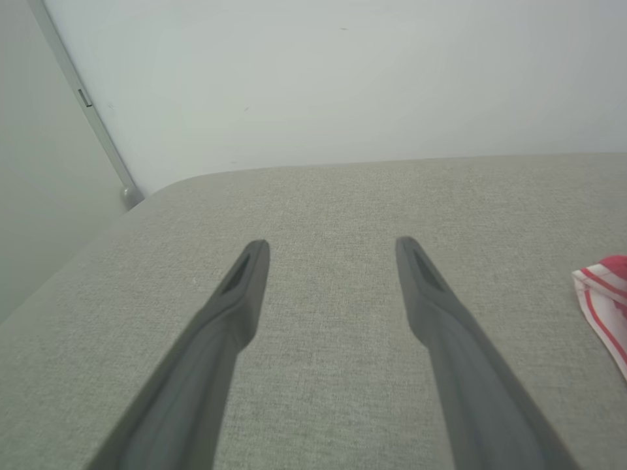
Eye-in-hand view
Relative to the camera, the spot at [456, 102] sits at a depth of 53.9 cm.
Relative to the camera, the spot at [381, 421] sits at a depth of 17.1 cm.
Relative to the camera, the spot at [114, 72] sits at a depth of 67.5 cm.
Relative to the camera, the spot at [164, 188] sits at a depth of 51.1 cm.
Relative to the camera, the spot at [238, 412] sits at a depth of 19.1 cm.
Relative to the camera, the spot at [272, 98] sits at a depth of 62.4 cm.
